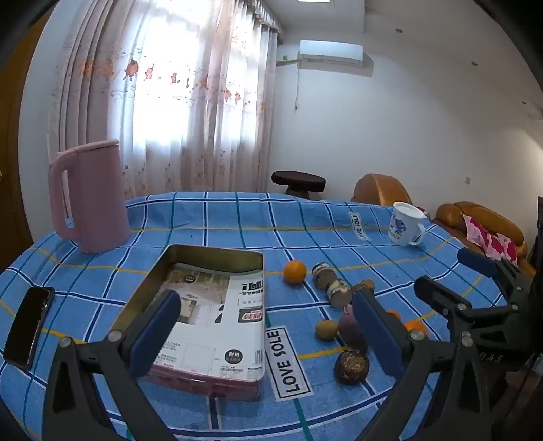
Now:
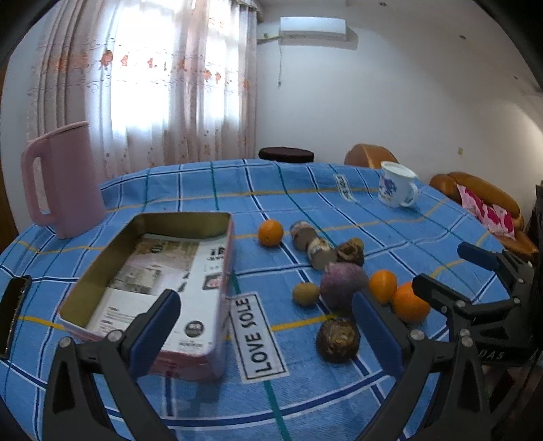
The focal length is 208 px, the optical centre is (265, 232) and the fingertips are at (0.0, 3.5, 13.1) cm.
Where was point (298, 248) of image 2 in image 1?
[319, 287]
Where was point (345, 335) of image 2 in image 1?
[358, 363]
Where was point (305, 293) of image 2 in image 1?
[326, 329]
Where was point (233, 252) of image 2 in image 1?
[263, 288]
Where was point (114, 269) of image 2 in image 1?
[150, 296]
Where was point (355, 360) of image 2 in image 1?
[364, 383]
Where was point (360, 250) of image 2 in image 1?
[372, 291]
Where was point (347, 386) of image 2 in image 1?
[357, 403]
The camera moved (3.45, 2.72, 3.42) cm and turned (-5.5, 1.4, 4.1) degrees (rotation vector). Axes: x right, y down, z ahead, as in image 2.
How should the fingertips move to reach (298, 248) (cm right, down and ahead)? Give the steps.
In image 1: (319, 287)
Lens distortion: too large to triangulate
Estimated depth ≈ 27.5 cm
Right of the camera = (x - centre x) · depth / focal length = (298 - 265) · 27.5 / 208 = 4.4 cm
Down from the camera = (y - centre y) · depth / focal length = (248 - 232) · 27.5 / 208 = 2.1 cm
From the fingertips = (right, down, depth) - fingertips = (4.4, 2.1, 27.5) - (0.0, 3.5, 13.1) = (4.4, -1.4, 14.4) cm
Would the fingertips close on that exact spot? no
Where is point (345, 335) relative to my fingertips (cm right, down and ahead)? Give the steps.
In image 1: (358, 363)
Lens distortion: too large to triangulate
Estimated depth ≈ 14.2 cm
Right of the camera ≈ 6.4 cm
Down from the camera ≈ 8.2 cm
From the fingertips = (right, down, depth) - fingertips = (6.4, 8.2, 14.2) - (0.0, 3.5, 13.1) = (6.4, 4.7, 1.1) cm
Would the fingertips close on that exact spot? no
